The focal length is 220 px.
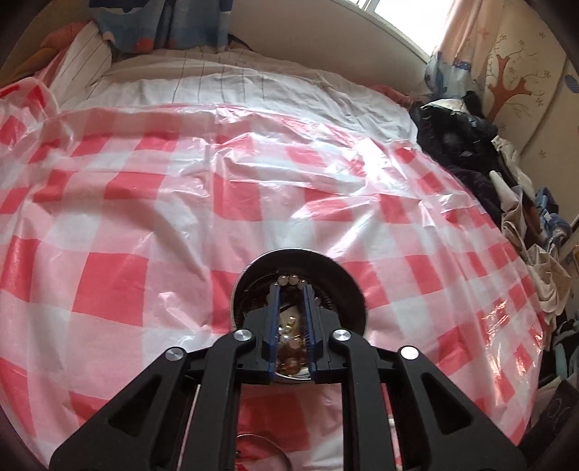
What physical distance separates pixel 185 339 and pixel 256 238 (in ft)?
0.375

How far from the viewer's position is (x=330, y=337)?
0.257 feet

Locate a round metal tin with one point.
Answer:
[302, 254]

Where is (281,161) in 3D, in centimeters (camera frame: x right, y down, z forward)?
(-0.8, -10.2, 29.2)

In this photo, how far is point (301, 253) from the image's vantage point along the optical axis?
169 mm

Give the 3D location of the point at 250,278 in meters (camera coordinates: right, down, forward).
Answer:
(-0.026, 0.030, 0.154)

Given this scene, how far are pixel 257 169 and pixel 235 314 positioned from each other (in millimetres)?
184

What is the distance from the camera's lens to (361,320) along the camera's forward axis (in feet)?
0.478

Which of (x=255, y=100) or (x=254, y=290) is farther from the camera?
(x=255, y=100)

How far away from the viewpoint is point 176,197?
18.3 cm

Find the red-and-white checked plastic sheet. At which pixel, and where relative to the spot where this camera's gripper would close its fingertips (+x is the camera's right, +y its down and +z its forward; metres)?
(144, 203), offset (-0.123, -0.063, 0.033)

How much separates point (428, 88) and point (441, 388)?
1.392 metres

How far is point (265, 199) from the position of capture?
0.241 m

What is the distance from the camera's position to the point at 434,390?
4.8cm

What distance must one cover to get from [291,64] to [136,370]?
0.894 m

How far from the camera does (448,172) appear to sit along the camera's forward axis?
53.1 cm

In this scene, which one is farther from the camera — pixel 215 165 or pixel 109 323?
pixel 215 165

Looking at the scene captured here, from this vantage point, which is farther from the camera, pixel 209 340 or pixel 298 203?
pixel 298 203

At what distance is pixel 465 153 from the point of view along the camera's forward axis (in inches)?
20.02
